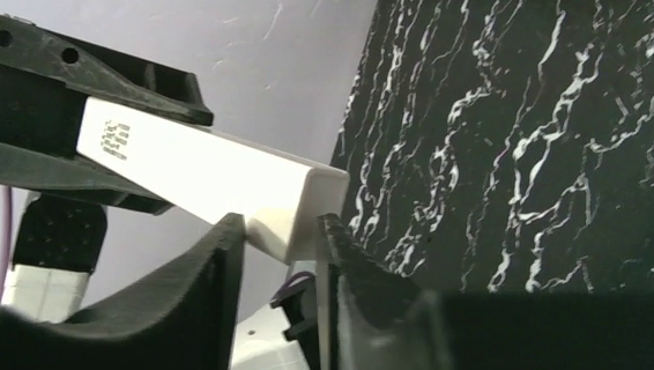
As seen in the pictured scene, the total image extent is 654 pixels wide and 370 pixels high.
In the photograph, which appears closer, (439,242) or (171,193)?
(171,193)

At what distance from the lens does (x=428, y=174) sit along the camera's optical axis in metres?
0.587

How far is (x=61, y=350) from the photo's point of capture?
0.138 feet

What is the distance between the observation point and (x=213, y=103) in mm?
718

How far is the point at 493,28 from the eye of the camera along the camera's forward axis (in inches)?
21.01

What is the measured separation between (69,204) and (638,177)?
409 millimetres

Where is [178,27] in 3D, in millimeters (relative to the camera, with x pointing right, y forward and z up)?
(-203, 667, 216)

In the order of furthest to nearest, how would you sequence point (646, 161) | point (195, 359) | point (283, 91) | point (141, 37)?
point (283, 91)
point (141, 37)
point (646, 161)
point (195, 359)

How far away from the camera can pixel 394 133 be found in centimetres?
65.9

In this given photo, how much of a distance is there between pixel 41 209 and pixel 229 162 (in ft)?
0.771

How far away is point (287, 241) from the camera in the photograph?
0.142 m

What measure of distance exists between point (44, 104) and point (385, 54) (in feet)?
1.755

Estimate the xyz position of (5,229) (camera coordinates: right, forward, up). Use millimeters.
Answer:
(-427, 644, -59)

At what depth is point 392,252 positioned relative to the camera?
61.9 cm

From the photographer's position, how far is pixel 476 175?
0.522 m

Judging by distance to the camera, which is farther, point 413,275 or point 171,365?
point 413,275

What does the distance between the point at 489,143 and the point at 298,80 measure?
346mm

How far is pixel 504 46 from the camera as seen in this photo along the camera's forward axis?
20.32 inches

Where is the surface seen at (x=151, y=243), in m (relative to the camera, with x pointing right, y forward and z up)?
(-0.262, 0.740, -0.087)

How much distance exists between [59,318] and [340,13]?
57.4 cm

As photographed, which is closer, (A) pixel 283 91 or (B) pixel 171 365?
(B) pixel 171 365

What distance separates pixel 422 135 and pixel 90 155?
446mm

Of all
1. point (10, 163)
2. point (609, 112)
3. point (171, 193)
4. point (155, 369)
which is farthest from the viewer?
point (609, 112)
